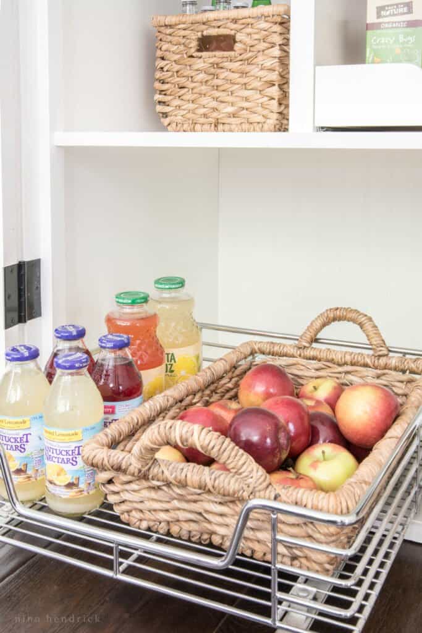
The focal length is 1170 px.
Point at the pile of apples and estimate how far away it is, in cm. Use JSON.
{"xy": [296, 427], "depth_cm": 151.6}
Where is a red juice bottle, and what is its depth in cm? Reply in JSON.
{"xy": [117, 377], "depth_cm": 158.1}
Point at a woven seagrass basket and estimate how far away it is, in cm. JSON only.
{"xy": [223, 70], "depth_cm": 175.2}
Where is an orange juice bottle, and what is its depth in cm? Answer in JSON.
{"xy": [139, 337], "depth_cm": 168.4}
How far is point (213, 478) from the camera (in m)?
1.349
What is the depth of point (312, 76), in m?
1.624
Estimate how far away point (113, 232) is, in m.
1.902
